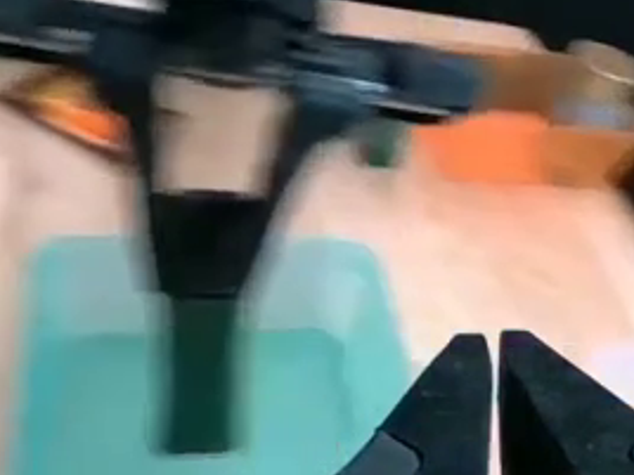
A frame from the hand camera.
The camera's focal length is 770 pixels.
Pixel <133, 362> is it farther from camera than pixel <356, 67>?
Yes.
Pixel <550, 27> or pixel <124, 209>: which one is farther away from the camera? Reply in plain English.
Probably pixel <550, 27>.
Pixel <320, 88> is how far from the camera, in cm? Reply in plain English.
The camera is 26.6 cm from pixel <320, 88>.
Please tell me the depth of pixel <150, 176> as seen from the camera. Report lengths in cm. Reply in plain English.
That's 26.5 cm.
